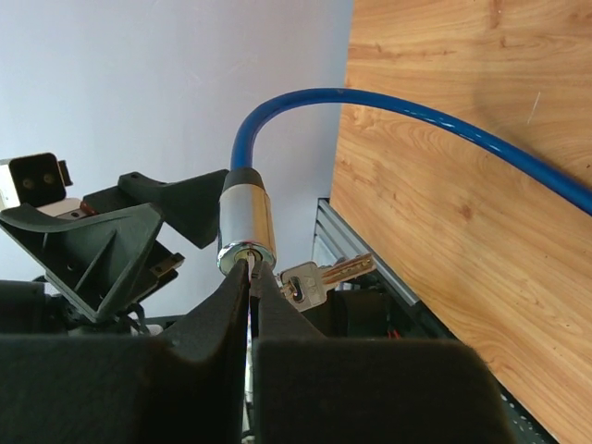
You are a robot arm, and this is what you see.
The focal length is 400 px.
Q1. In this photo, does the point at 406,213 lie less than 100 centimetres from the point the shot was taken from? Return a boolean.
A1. true

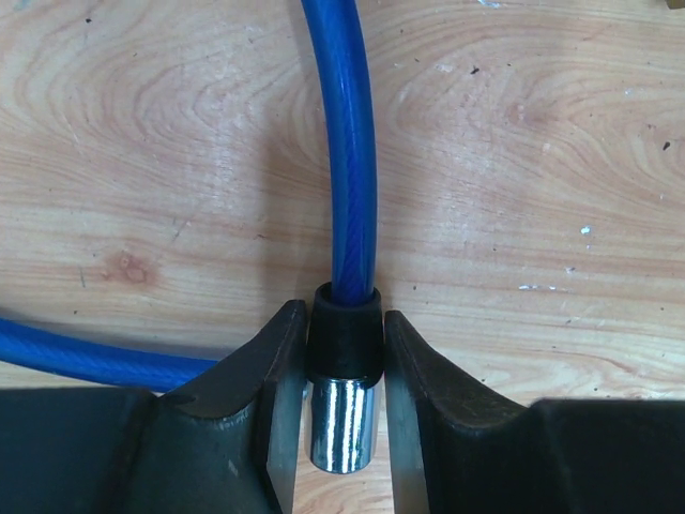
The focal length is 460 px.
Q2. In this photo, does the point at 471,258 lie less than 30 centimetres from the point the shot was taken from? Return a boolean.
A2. true

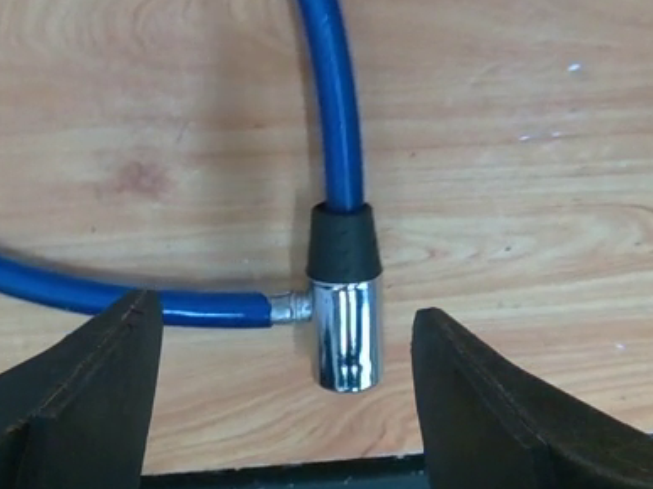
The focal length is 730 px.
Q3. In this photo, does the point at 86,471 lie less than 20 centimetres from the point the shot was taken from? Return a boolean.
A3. true

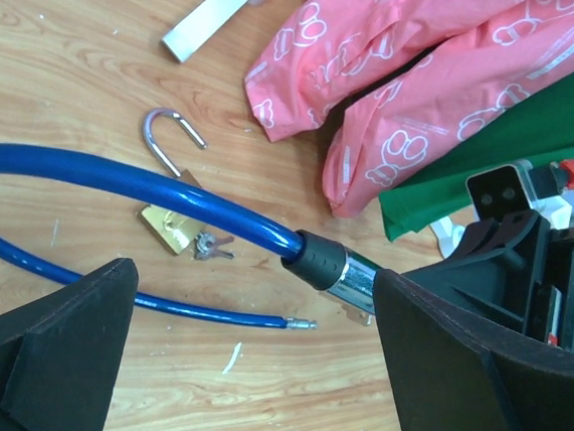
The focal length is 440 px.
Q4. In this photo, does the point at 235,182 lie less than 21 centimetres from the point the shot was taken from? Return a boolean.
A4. false

